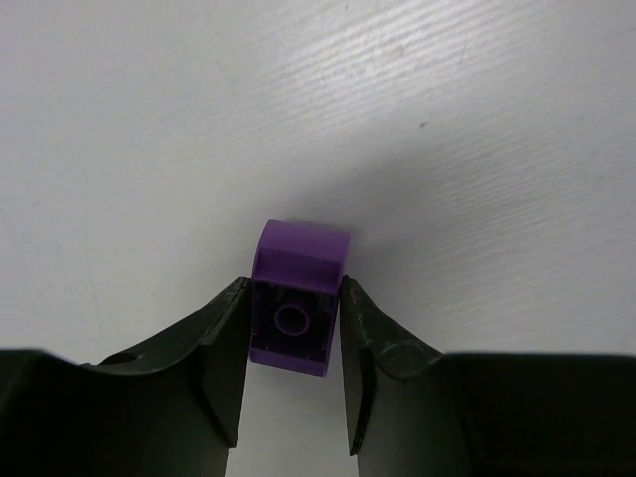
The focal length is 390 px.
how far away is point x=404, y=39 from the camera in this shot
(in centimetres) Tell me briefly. Point x=404, y=39 appears at a camera distance of 14.4 centimetres.
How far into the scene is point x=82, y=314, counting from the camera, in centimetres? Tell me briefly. From the lens, point x=82, y=314 is about 20.1 centimetres away.
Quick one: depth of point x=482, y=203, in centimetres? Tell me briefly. The distance from the camera to point x=482, y=203 is 15.6 centimetres.
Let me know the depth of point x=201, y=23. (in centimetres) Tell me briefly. From where the picture was taken, point x=201, y=23 is about 15.3 centimetres away.
